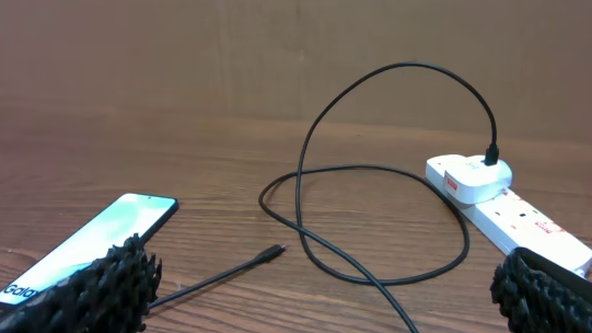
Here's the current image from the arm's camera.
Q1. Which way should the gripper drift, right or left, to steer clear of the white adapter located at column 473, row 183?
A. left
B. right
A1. A. left

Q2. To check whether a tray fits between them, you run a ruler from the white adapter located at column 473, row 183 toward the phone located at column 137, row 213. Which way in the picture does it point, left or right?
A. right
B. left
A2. B. left

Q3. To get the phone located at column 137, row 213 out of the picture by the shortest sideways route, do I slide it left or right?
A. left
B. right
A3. A. left

